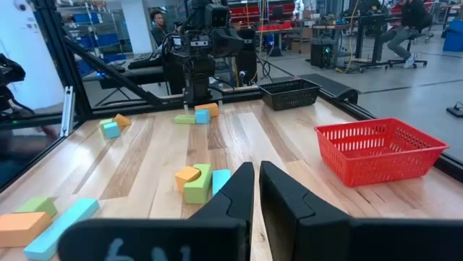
[request] Horizontally speaking, is the green block at (197,188) between the light blue block at (40,249) and the left edge of the image?
a: yes b: no
[reply] b: no
[request] With y pointing up, when moving the mouse from the light blue block at (40,249) to the green block at (197,188), is the vertical offset negative or positive?
a: positive b: negative
[reply] a: positive
[request] To slide the orange block at (189,174) away from the light blue block at (40,249), which way do I push it, left or right, from the camera's view?
a: right b: left
[reply] a: right
[request] Rejecting the object shown lower in the frame, which of the green block at (197,188) or the light blue block at (40,249) would be chosen?
a: the green block b: the light blue block
[reply] a: the green block
